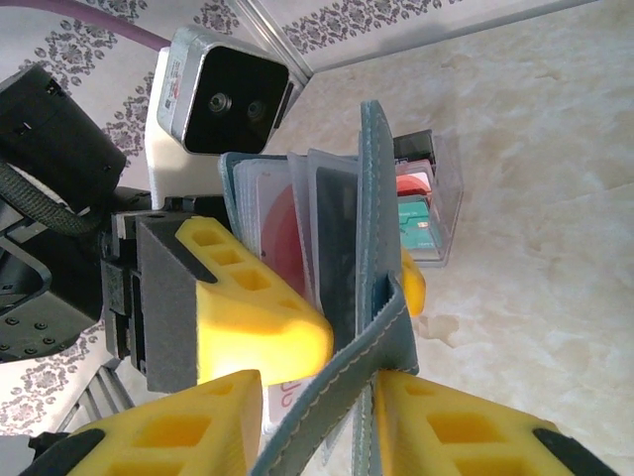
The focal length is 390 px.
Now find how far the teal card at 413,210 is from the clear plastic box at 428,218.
~1.6 centimeters.
